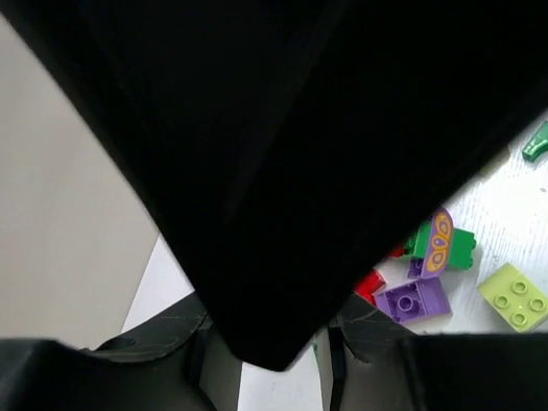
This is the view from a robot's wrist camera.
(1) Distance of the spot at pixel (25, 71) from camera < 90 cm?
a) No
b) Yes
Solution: b)
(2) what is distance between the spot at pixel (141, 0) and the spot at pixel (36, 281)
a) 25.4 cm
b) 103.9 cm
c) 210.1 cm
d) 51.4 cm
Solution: d)
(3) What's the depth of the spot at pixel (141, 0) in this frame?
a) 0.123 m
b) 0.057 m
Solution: b)
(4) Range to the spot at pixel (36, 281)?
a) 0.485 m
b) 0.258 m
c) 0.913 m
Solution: a)
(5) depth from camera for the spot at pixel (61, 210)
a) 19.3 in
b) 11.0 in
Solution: a)
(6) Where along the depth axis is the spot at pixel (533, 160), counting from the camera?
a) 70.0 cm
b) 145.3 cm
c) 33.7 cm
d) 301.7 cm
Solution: c)
